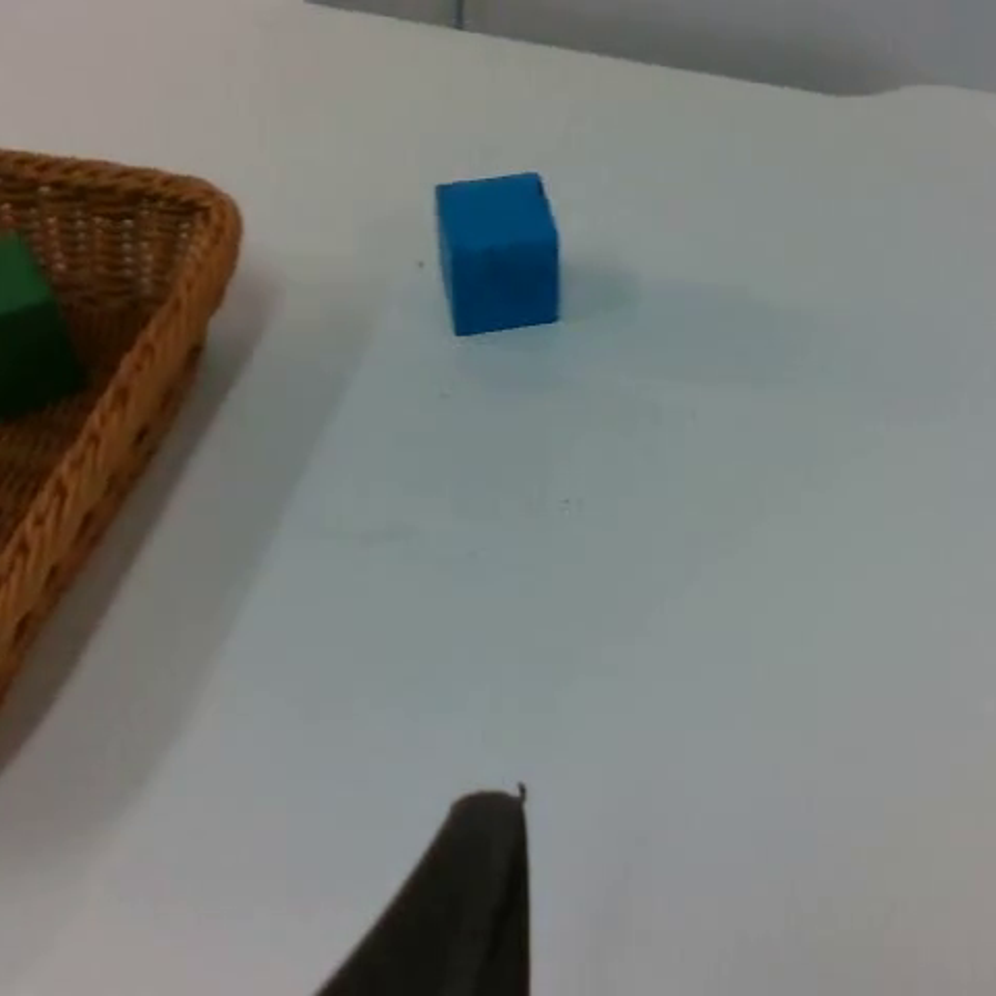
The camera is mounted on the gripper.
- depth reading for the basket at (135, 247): 0.560 m
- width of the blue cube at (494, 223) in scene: 0.050 m
